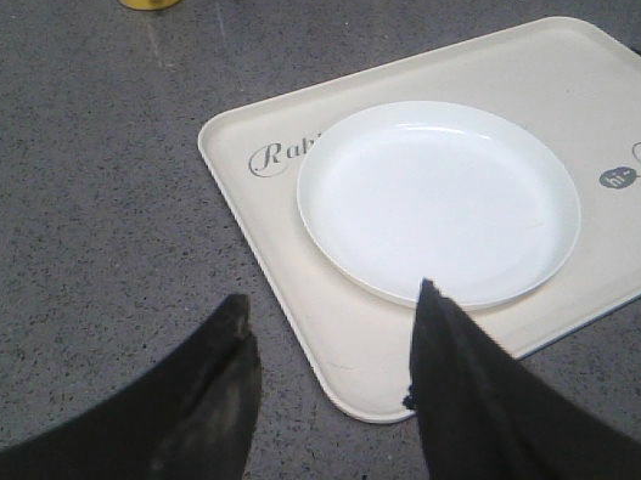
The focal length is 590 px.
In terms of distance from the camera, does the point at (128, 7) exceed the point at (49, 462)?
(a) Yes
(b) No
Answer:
(a)
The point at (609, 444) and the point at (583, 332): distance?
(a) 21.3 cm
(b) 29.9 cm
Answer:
(b)
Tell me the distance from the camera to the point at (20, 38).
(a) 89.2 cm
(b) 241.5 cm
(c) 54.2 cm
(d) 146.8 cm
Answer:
(c)
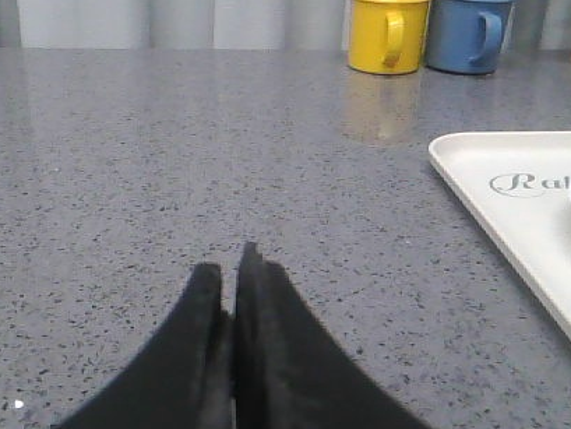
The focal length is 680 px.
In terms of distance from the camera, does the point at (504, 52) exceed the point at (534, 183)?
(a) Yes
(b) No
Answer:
(a)
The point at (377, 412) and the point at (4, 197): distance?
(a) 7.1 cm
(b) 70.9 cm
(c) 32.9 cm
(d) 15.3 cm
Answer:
(c)
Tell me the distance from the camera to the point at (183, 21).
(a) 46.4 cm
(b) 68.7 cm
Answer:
(b)
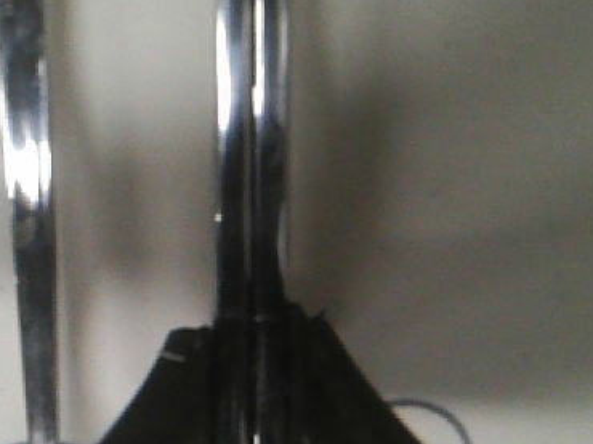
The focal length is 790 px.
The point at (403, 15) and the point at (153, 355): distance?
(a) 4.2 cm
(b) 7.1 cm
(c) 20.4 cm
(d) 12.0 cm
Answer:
(b)
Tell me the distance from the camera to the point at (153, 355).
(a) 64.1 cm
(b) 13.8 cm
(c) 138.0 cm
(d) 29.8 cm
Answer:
(b)
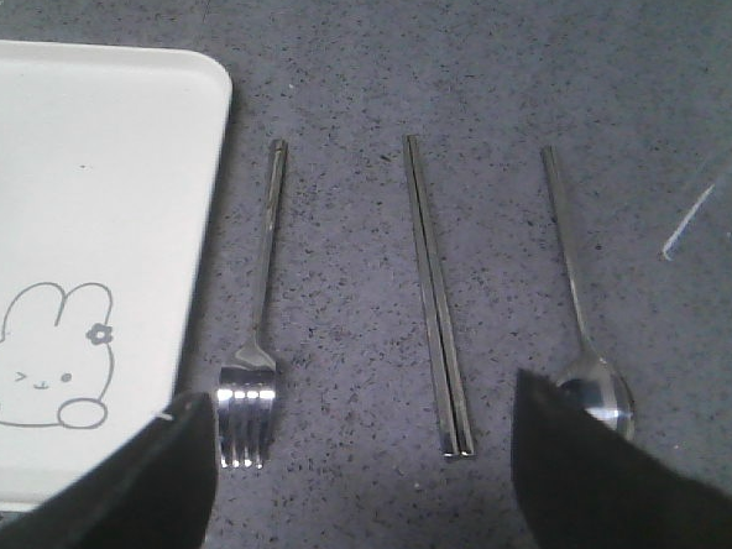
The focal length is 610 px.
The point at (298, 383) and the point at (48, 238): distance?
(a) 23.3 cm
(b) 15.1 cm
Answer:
(b)
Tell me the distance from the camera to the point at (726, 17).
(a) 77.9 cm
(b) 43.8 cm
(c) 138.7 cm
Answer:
(b)
